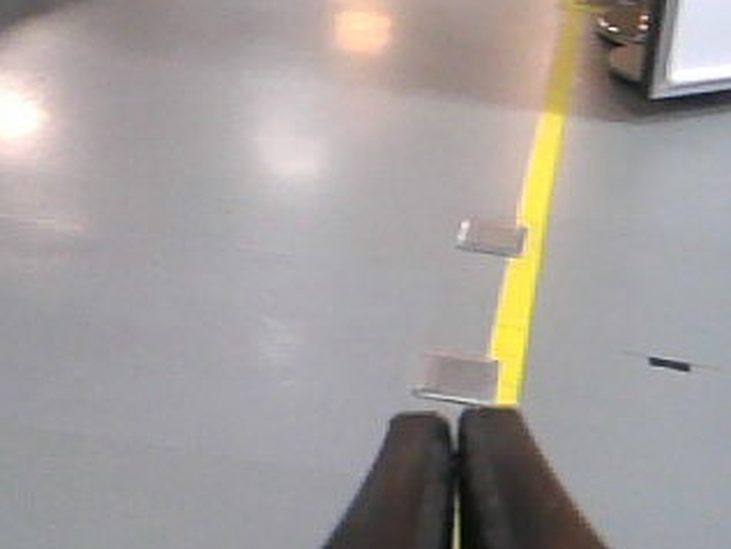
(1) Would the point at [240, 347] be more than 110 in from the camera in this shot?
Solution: nope
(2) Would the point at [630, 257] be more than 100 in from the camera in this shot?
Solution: nope
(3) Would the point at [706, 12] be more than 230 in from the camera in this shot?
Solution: nope
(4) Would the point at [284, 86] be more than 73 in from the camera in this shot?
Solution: yep
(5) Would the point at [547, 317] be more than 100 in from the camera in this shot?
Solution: nope
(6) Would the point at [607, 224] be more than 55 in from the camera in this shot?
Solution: yep
